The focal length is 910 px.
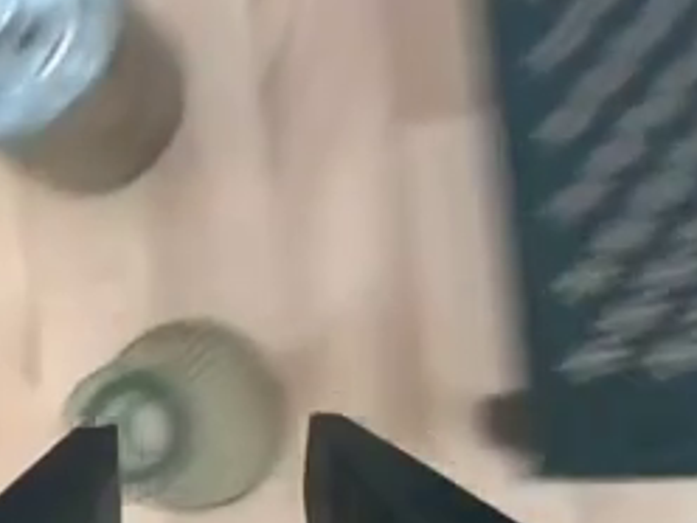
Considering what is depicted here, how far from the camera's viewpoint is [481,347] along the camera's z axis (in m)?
0.334

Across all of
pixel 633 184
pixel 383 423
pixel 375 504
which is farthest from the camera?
pixel 383 423

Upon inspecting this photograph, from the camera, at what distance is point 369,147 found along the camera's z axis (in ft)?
1.123

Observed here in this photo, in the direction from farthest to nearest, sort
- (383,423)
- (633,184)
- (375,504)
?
(383,423) > (633,184) > (375,504)

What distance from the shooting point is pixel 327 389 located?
334 mm

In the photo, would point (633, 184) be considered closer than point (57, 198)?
Yes

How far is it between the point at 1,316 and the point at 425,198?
0.166 metres

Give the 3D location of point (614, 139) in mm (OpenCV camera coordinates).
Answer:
(51, -24, 199)

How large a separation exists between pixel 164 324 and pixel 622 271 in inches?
7.33

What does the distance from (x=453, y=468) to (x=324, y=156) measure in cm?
11.9

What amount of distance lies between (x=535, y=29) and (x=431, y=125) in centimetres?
14.1

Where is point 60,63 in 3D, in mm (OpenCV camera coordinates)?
(-84, -59, 260)

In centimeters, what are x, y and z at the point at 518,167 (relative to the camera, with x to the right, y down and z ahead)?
(3.3, -1.9, 20.0)

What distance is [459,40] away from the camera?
1.132 feet

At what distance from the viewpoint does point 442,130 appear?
34.2 cm

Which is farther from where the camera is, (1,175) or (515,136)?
(1,175)

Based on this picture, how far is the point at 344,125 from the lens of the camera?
1.126ft

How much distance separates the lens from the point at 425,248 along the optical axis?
33.8 cm

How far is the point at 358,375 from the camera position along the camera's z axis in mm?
334

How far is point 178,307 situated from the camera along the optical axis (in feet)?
1.109

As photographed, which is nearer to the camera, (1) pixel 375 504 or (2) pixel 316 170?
(1) pixel 375 504

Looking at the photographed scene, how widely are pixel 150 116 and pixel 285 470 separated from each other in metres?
0.135
